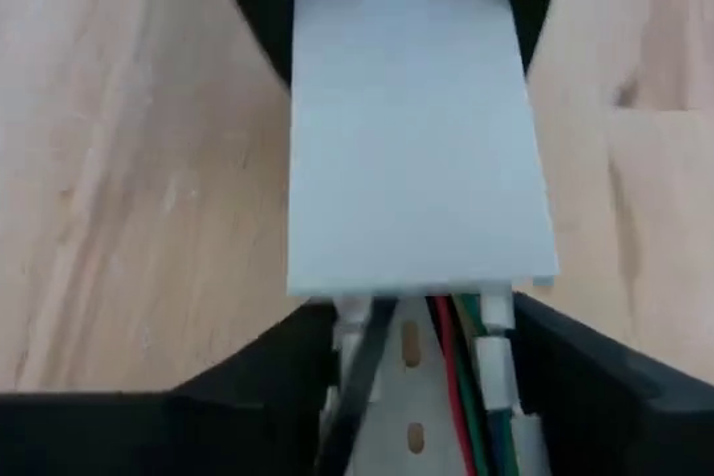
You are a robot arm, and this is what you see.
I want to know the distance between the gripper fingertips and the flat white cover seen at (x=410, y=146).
4.6 cm.
